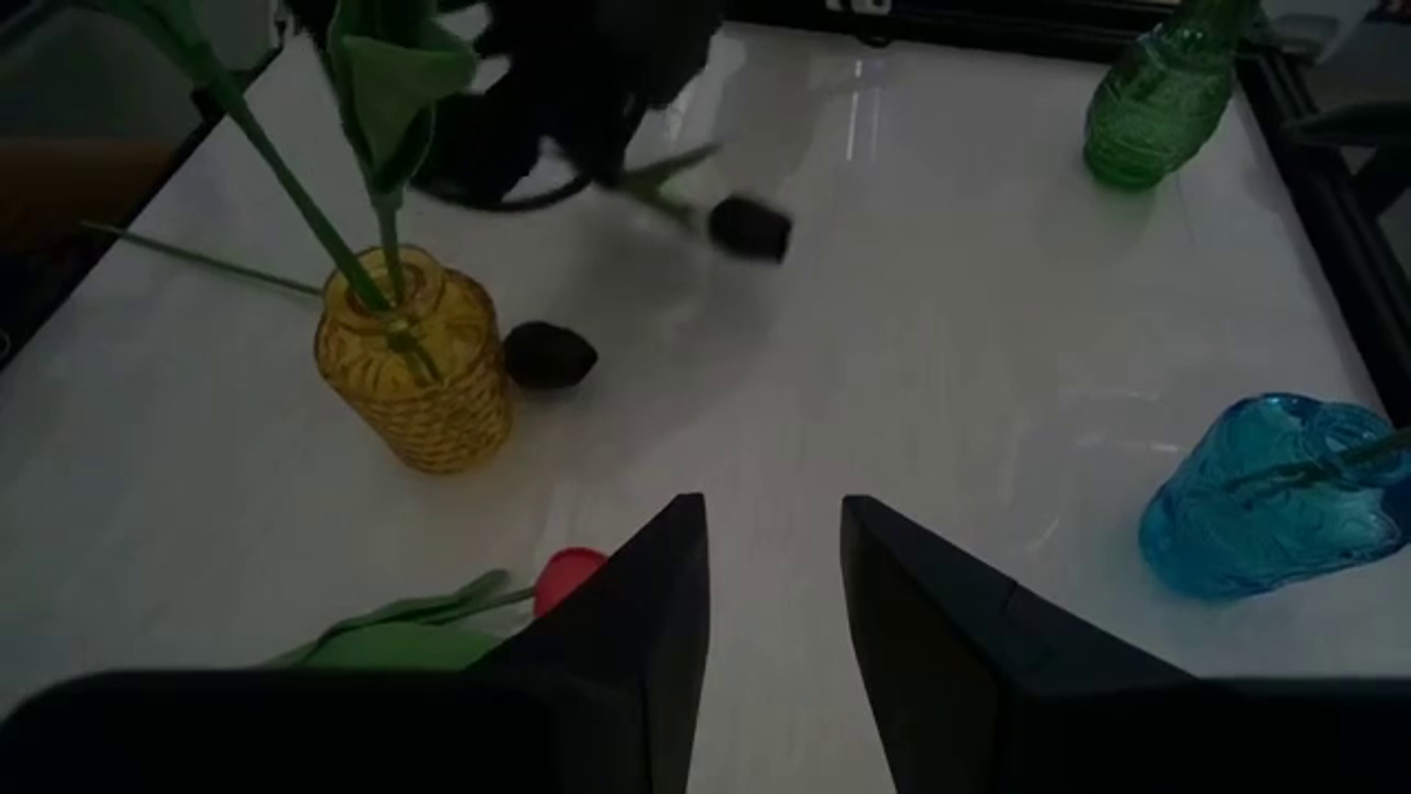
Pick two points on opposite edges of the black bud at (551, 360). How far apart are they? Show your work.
Real span: about 3.0 cm
Edge pixels: (551, 325), (551, 389)
Span in the image = 389 - 325 = 64 px
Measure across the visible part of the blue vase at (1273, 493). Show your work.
Real span: about 6.9 cm
Edge pixels: (1247, 401), (1297, 579)
Span in the image = sqrt((1297 - 1247)^2 + (579 - 401)^2) = 185 px
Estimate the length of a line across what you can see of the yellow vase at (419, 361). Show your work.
Real span: about 6.7 cm
Edge pixels: (326, 379), (500, 346)
Span in the image = sqrt((500 - 326)^2 + (379 - 346)^2) = 177 px
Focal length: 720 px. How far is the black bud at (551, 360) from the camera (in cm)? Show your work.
Depth = focal length * real span / span in the image = 720 * 3.0 / 64 = 33.8 cm
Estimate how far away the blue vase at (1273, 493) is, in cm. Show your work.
Depth = focal length * real span / span in the image = 720 * 6.9 / 185 = 26.9 cm
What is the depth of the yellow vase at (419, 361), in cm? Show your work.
Depth = focal length * real span / span in the image = 720 * 6.7 / 177 = 27.3 cm
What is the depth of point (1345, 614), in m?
0.315
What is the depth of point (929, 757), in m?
0.074
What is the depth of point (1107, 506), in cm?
34.2
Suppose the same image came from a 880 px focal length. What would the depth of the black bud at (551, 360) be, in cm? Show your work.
Depth = focal length * real span / span in the image = 880 * 3.0 / 64 = 41.2 cm
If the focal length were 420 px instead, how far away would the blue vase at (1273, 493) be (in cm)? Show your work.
Depth = focal length * real span / span in the image = 420 * 6.9 / 185 = 15.7 cm
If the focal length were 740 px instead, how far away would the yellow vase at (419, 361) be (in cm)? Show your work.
Depth = focal length * real span / span in the image = 740 * 6.7 / 177 = 28.0 cm
